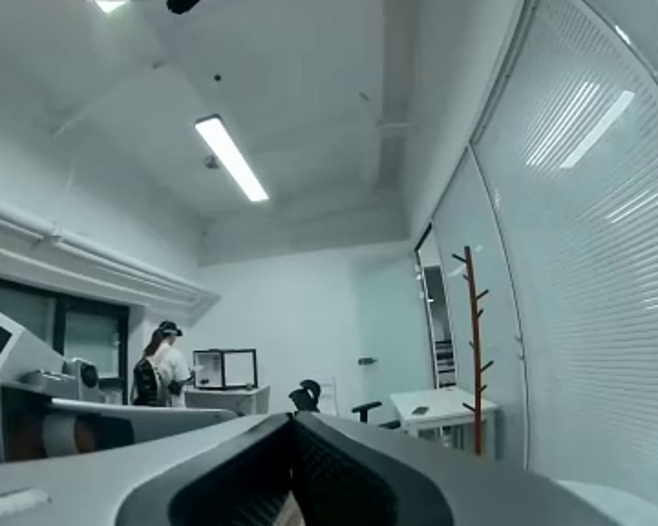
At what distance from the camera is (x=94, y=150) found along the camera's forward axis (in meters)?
2.072

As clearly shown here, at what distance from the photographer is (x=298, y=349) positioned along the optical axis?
3459mm

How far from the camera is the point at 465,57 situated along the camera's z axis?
1.340 metres

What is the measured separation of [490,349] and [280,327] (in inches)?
102.64

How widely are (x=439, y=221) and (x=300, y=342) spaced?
2.221 metres

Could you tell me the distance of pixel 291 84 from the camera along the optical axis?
218.2 centimetres

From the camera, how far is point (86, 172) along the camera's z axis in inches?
78.83

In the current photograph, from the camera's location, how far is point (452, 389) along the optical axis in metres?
2.156

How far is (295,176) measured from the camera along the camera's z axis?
11.769 feet

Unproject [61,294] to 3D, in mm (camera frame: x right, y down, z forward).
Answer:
(-2611, 270, 1979)

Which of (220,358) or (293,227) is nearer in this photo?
(220,358)

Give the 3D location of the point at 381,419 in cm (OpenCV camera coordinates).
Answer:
(65.0, 184.3, 297.5)

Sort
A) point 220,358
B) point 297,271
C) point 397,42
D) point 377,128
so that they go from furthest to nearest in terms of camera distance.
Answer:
point 297,271, point 220,358, point 377,128, point 397,42

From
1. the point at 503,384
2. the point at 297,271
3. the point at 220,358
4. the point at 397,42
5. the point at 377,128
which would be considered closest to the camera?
the point at 503,384

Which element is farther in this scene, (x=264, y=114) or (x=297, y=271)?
(x=297, y=271)

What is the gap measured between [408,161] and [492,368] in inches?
94.11

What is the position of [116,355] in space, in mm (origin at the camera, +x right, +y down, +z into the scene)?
(-2549, 1087, 2639)

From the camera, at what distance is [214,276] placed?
12.969 ft

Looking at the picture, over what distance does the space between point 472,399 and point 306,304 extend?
2331mm

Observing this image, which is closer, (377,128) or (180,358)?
(180,358)

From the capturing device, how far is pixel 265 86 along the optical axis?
84.85 inches

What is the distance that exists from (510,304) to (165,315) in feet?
12.130

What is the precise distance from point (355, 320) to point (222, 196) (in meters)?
2.521
